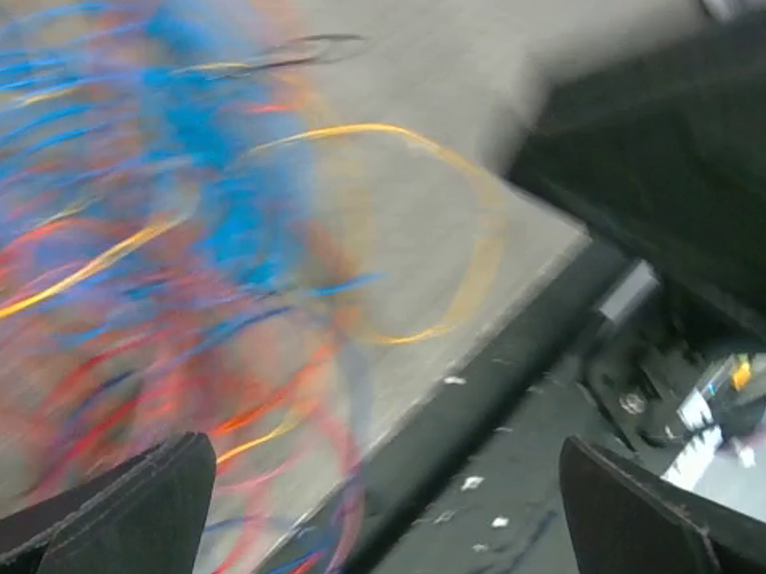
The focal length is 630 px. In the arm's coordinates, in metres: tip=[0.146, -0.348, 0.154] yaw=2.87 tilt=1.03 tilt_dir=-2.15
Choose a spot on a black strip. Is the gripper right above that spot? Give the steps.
Black strip: pixel (409, 468)
Spot straight below the gripper: (241, 439)
Error right in the picture ≈ 0.088 m
Error up in the picture ≈ -0.016 m
Picture right, in the arm's axes = (cos(yaw), sin(yaw)) = (cos(2.87), sin(2.87)) = (-0.963, 0.268)
Picture up, in the arm's axes = (-sin(yaw), cos(yaw)) = (-0.268, -0.963)
Move = error right · picture right + error up · picture up = 0.088 · (-0.963, 0.268) + (-0.016) · (-0.268, -0.963) = (-0.080, 0.039) m
New position = tip + move = (0.146, -0.348) + (-0.080, 0.039) = (0.066, -0.309) m
Distance to move = √((-0.080)² + 0.039²) = 0.089 m
Lined up (within 0.02 m)? 0.089 ≥ 0.02, so no
